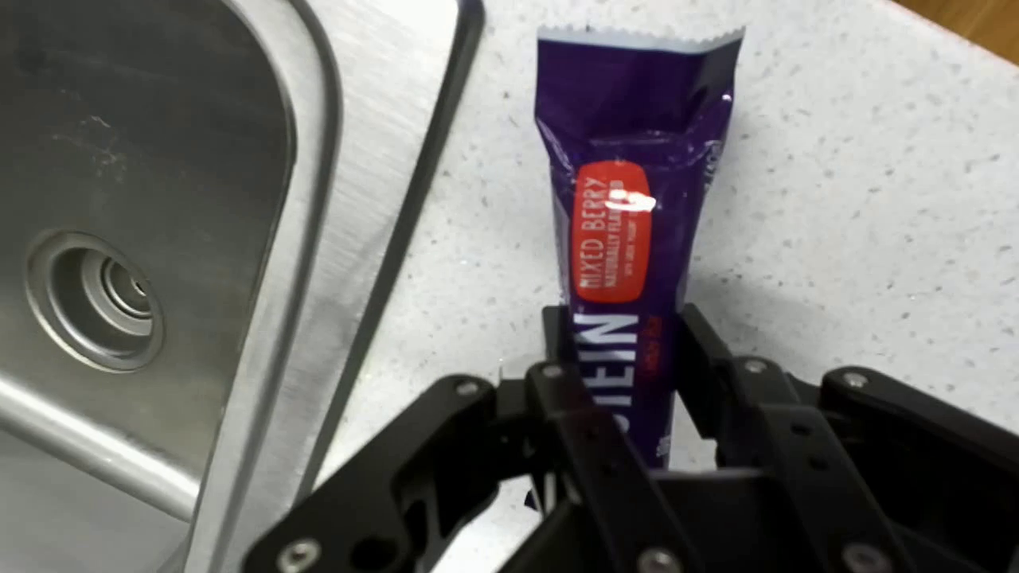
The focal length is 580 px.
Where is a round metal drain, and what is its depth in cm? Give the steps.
Pixel: (93, 301)
Opposite edges: (32, 251), (155, 354)
Apparent size = √((155 − 32)² + (354 − 251)²) = 160 px
True size ≈ 10.9 cm
Distance from the camera = focal length × true size ÷ apparent size = 580 × 10.9 ÷ 160 = 39.5 cm
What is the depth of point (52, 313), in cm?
42.4
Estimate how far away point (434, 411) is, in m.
0.113
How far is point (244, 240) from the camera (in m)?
0.372
